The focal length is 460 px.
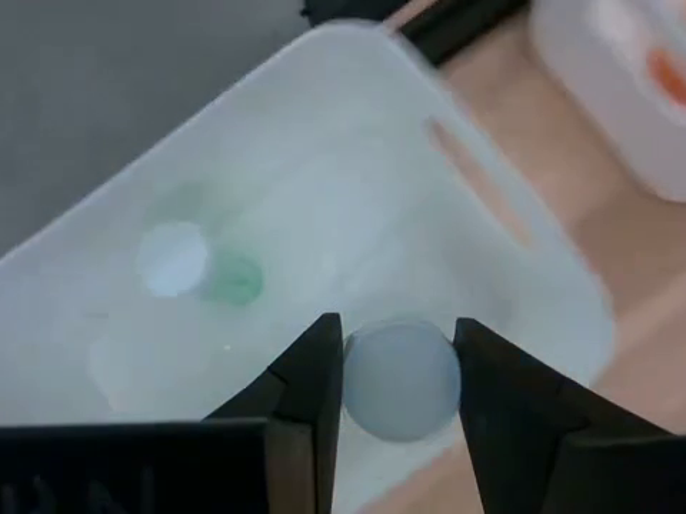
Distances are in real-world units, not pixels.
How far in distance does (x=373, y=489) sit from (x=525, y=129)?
183 mm

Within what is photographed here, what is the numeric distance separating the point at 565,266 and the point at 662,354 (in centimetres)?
10.8

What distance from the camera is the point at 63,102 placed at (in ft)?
3.86

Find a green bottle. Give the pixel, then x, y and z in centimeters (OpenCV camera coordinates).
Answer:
[196, 271], at (-5.0, 0.5, 16.0)

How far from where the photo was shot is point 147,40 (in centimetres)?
116.2

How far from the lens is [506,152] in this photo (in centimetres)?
21.9

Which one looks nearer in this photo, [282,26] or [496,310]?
[496,310]

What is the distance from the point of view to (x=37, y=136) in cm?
117.5

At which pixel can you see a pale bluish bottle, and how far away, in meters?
[399,381], 0.099 meters

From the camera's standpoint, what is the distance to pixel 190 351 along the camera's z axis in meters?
0.22

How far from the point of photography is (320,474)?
0.06 metres

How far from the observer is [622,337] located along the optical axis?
204mm

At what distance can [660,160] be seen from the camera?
18.9 cm

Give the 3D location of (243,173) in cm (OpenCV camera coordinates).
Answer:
(-4.2, -3.5, 19.8)

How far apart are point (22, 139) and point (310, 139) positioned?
1.27 metres

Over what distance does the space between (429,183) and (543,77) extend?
78 millimetres

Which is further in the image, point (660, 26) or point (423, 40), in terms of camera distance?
point (423, 40)

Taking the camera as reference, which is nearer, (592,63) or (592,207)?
(592,63)

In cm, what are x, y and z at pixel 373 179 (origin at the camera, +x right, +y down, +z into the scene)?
(1.5, -3.7, 22.2)
